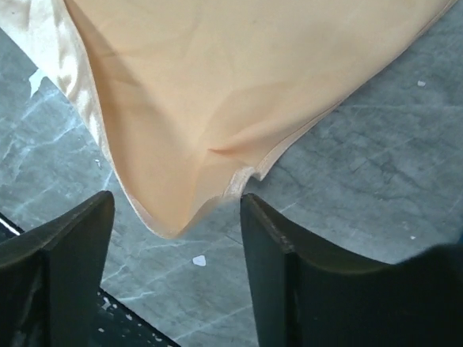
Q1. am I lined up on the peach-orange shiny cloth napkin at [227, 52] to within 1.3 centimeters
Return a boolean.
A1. False

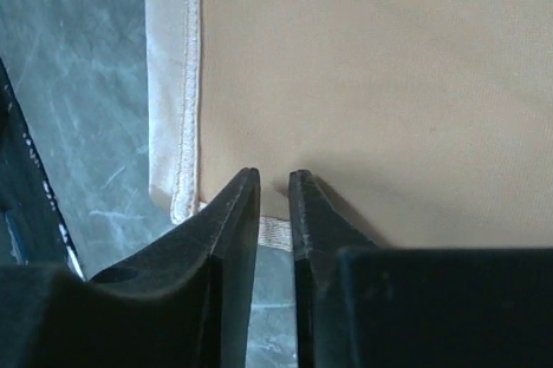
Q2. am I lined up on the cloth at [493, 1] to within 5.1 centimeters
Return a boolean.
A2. False

